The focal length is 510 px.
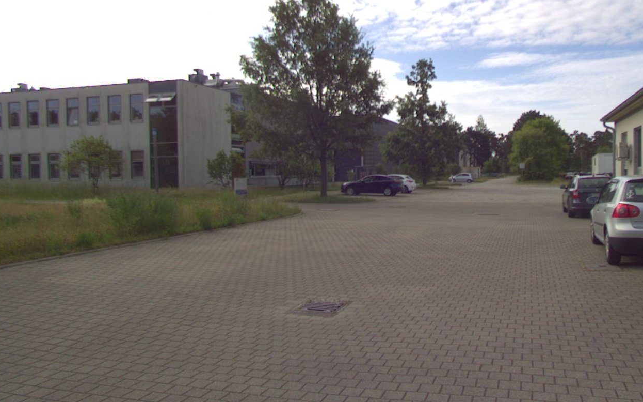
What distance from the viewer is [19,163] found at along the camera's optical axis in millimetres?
42722

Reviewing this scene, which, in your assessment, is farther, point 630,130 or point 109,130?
point 109,130

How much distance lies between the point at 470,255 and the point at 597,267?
230 centimetres

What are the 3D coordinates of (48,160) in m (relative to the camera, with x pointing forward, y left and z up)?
(41.63, 20.67, 3.00)

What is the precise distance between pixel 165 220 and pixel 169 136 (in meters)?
28.3

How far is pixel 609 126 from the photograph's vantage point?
2433cm

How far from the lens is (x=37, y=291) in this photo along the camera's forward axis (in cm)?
718

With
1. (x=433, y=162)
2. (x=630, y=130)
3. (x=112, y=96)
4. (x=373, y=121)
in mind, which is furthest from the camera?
(x=433, y=162)

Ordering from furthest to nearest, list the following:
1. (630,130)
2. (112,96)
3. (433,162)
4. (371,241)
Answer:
(433,162), (112,96), (630,130), (371,241)

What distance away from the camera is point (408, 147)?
52265mm

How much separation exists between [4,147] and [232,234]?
37762mm

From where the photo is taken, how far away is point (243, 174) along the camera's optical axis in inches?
1443

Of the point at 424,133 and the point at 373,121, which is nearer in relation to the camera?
the point at 373,121

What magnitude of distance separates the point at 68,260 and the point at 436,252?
21.9ft

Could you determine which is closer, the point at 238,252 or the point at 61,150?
the point at 238,252

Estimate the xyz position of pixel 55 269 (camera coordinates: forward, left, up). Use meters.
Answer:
(8.71, 4.18, -1.06)

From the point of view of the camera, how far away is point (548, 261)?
8.72m

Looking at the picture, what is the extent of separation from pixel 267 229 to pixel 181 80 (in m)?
24.9

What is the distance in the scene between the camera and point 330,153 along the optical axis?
2949 cm

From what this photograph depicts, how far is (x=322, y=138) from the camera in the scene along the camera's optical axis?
1050 inches

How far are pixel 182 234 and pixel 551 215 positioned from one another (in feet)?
42.9

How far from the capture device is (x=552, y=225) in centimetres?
1440

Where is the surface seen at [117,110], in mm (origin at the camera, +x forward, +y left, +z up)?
(43938, 16581, 7239)
